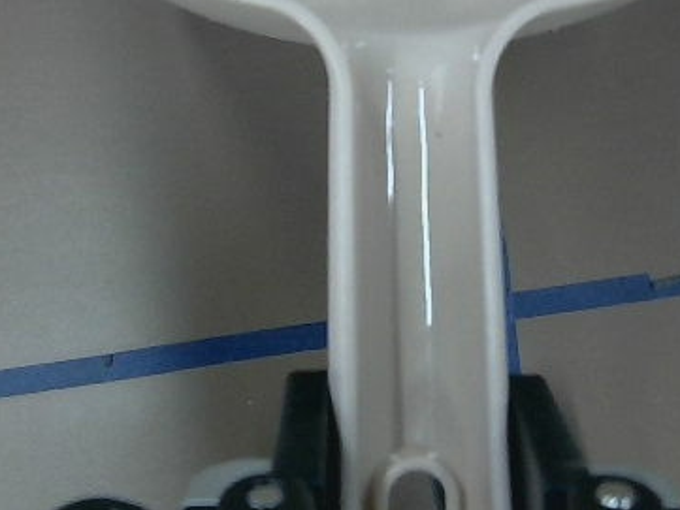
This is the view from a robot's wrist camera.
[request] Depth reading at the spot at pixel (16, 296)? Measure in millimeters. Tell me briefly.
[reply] Looks like 296 millimetres.
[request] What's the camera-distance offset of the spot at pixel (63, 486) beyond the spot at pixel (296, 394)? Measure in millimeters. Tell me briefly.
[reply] Just about 165 millimetres.
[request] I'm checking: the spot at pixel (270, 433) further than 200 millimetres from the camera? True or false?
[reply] True.
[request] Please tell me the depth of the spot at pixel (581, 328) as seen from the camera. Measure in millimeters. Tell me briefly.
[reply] Roughly 304 millimetres.
